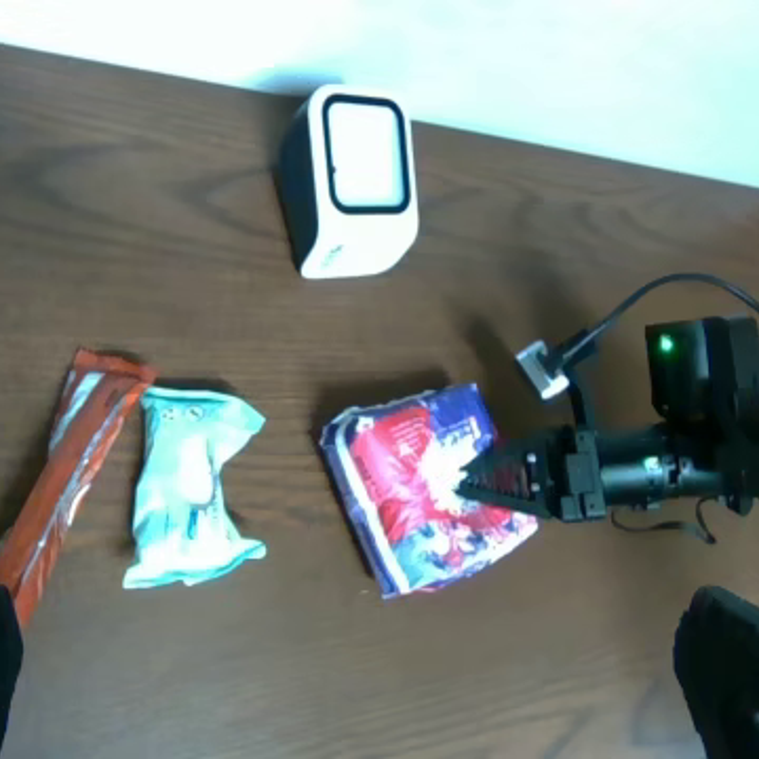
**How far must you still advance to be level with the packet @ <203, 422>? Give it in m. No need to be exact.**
Something like 0.29 m.

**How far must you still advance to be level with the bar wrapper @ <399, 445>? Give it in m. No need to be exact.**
Something like 0.32 m.

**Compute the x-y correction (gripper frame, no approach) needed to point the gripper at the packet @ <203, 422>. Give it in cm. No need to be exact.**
To line the gripper up with the packet @ <203, 422> in its own frame, it should move 9 cm to the left and 14 cm down.

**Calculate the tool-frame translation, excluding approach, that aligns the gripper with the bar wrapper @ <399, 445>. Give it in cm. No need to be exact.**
The gripper should go 3 cm to the right and 17 cm down.

